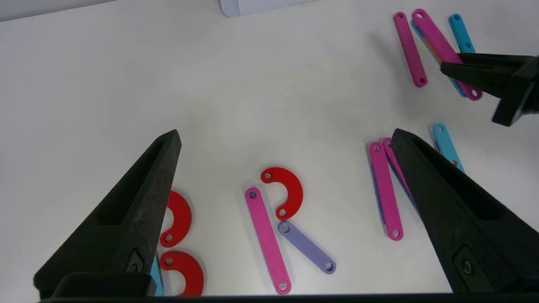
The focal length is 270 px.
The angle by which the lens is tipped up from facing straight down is 14°.
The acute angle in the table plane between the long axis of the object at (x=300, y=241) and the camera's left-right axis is 41°.
